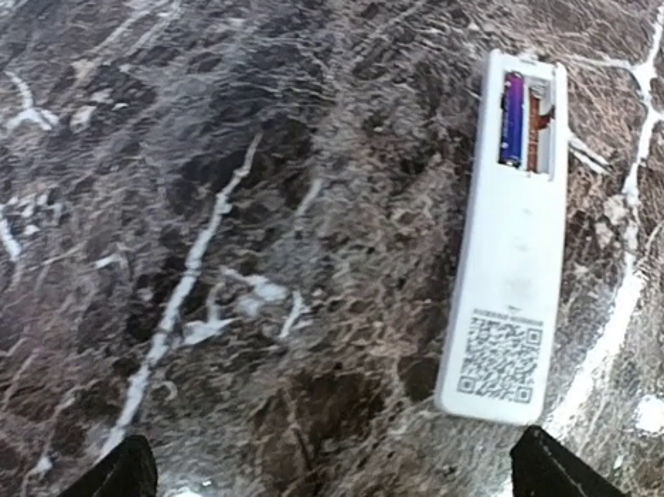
Moving straight along its axis, the tool tip reaches the level of the purple-toned battery at 514,85 after 0.130 m.
To reach the purple-toned battery at 514,85, the hand has to go right.
I need to move sideways to line up with the QR label at 501,350, and the move is 0.055 m right.
